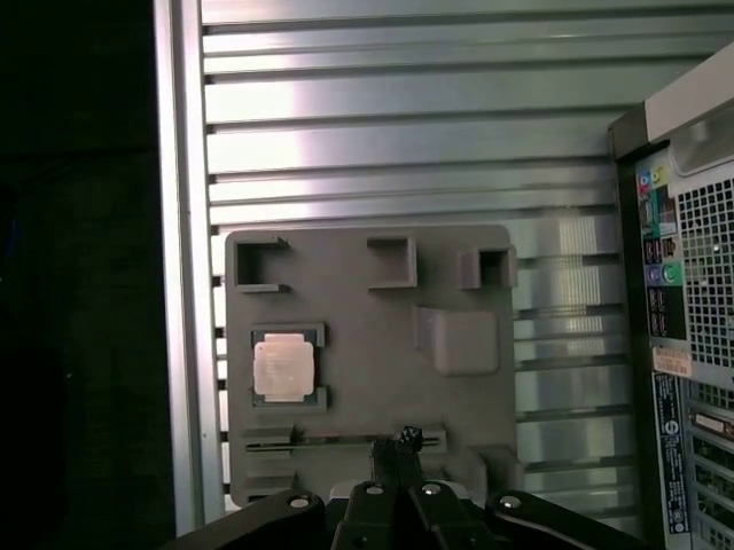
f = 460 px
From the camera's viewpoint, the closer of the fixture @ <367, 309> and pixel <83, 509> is the fixture @ <367, 309>.
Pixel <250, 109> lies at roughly 36 cm from the camera.
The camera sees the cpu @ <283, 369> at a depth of 33 cm.
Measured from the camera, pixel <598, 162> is 36 cm away.
